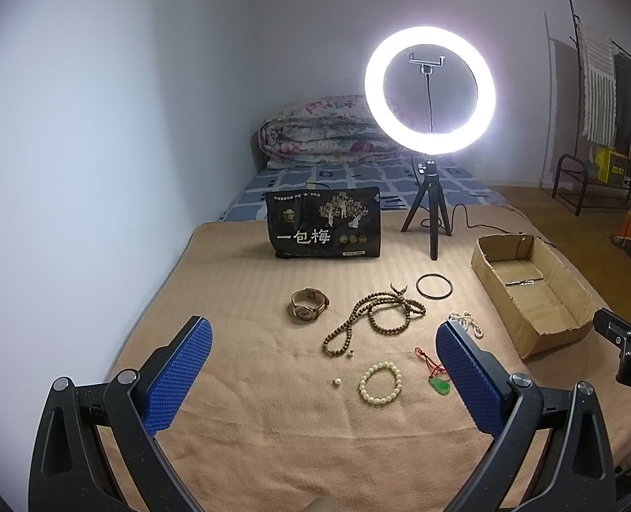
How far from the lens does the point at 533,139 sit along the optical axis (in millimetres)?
1456

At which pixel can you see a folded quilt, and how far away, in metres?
[320,133], 1.183 metres

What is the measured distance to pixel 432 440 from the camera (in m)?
0.24

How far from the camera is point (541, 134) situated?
55.69 inches

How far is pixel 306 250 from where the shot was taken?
1.896 feet

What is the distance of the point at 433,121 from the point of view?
1.486ft

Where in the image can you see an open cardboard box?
(553, 340)

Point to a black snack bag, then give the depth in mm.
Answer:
(324, 226), 556 mm

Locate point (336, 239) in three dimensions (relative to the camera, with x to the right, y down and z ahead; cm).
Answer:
(4.3, -3.5, 55.9)

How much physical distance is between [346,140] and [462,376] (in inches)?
50.07

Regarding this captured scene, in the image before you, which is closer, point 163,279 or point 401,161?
point 163,279

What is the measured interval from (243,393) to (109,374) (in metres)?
0.27

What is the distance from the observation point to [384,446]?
249mm

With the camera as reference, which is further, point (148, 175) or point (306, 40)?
point (306, 40)

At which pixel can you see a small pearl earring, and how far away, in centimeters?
[336, 380], 33.3 centimeters

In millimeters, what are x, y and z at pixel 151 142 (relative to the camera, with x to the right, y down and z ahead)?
(-381, -257, 501)

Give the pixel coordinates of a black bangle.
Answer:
(434,285)

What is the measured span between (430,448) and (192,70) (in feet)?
3.34

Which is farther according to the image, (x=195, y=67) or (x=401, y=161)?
(x=401, y=161)

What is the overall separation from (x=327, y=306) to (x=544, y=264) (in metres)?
0.46

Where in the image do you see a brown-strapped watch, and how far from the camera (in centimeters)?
(307, 303), 46.8 centimeters

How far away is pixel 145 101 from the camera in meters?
0.45

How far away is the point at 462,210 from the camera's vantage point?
0.71 m
